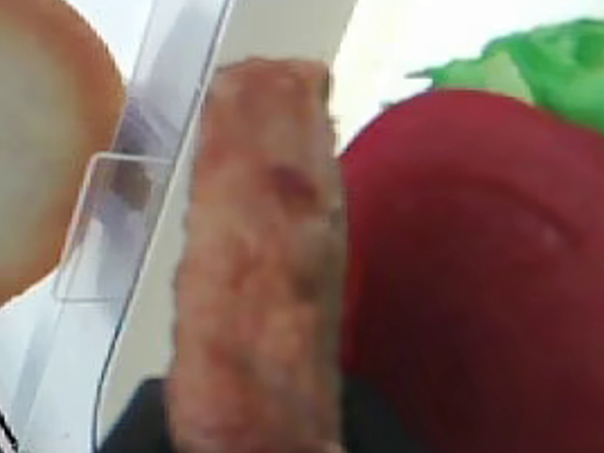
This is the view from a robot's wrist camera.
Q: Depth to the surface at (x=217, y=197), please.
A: Around 0.098 m.
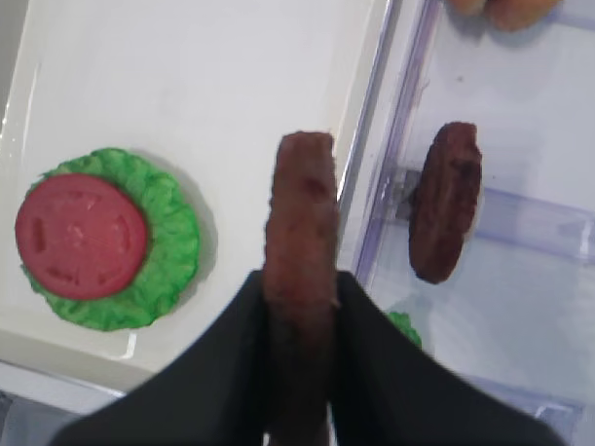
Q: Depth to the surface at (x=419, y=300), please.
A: Around 0.319 m.
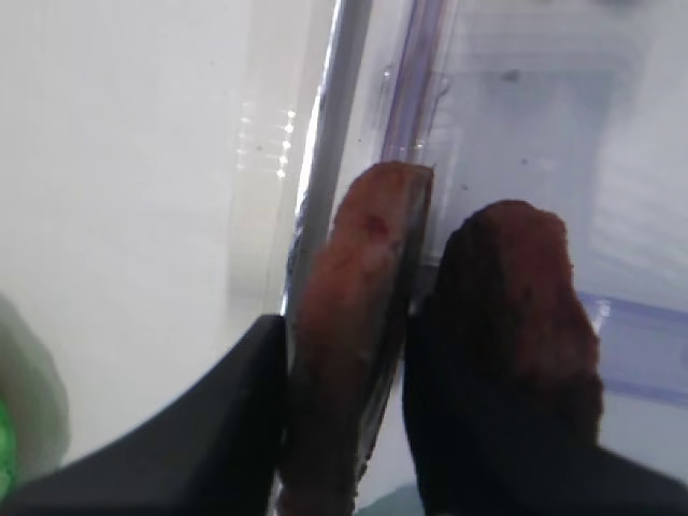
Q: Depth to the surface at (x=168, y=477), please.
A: Around 0.066 m.
